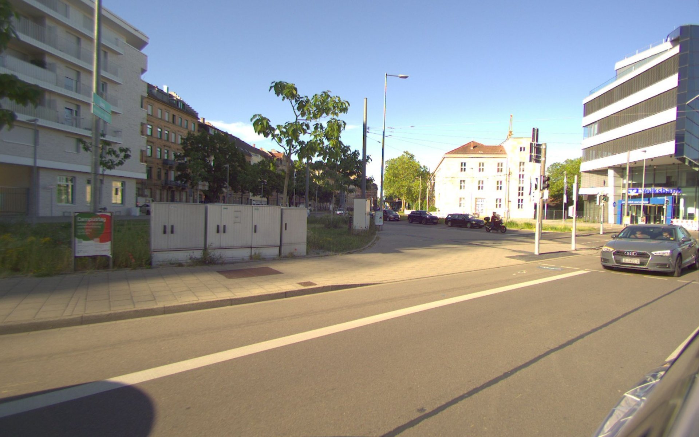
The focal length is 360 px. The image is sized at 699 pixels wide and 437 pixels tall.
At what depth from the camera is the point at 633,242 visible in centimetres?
1034

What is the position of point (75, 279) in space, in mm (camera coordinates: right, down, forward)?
(-4931, 1152, 6630)

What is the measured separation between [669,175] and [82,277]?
65.8m

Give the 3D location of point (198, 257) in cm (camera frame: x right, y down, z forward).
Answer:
(-343, 98, 850)

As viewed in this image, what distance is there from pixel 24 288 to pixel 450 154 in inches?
2927

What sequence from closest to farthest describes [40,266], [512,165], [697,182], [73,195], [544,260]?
[40,266] < [544,260] < [73,195] < [697,182] < [512,165]

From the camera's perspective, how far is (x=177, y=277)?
23.0ft

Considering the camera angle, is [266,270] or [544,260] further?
[544,260]

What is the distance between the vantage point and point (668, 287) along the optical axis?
25.7 ft

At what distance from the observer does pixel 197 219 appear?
8763mm

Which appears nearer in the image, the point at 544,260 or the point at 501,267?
the point at 501,267

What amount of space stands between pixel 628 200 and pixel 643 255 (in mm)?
42316

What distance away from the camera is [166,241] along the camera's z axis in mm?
8376

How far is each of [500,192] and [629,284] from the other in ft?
228

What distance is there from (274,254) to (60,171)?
29.9 meters

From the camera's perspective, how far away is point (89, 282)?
647 cm

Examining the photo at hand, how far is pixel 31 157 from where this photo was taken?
89.2ft

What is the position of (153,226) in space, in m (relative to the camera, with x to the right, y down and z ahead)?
(-4.34, 0.26, 8.20)

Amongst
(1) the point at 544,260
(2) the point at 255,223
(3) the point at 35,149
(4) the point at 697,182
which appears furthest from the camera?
(4) the point at 697,182

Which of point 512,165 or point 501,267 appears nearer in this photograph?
point 501,267

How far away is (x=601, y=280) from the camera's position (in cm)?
871

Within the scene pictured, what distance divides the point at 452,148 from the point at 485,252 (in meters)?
66.0

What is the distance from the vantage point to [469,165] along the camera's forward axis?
73.8 m
